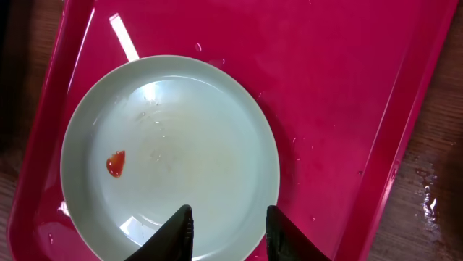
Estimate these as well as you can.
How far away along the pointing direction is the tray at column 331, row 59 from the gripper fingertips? about 121 mm
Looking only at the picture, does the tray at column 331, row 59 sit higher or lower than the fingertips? higher
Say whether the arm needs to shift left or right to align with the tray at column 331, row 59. right
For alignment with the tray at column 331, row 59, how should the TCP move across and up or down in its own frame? right: 81 mm and up: 45 mm
